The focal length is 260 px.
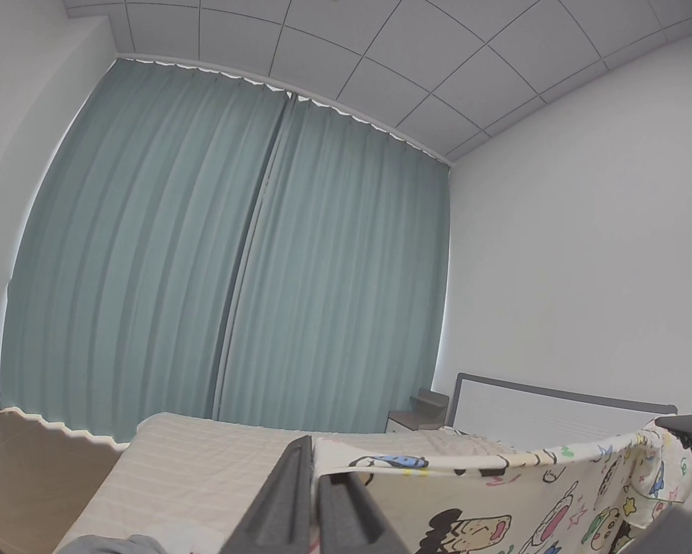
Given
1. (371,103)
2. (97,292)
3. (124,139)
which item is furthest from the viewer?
(371,103)

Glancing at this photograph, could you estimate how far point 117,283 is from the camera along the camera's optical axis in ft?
4.053

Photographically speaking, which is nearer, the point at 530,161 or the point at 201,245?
the point at 201,245

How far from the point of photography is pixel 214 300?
147.9 cm

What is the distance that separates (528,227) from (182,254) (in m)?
2.349

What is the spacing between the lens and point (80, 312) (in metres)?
1.097

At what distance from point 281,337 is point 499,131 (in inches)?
99.75

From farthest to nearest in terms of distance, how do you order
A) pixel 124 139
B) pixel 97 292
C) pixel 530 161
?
pixel 530 161 > pixel 124 139 > pixel 97 292

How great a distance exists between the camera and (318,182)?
6.334 feet

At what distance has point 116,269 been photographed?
124.5cm

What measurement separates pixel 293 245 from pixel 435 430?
66.69 inches

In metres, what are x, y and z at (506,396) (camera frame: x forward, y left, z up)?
(1.444, -1.064, -0.739)

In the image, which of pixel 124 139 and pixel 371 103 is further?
pixel 371 103

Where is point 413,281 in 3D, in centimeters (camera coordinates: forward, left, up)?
(217.5, -56.7, -3.4)

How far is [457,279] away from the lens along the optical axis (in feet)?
7.281

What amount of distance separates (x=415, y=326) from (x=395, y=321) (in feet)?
0.716

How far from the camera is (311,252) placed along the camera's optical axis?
5.962 ft

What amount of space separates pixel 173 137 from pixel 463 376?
276.4cm

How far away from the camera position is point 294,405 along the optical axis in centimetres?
159.1

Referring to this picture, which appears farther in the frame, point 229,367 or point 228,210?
point 228,210

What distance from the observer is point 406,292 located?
2127mm

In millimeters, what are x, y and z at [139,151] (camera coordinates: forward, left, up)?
(1386, 1385, 925)

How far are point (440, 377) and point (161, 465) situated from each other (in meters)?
2.042
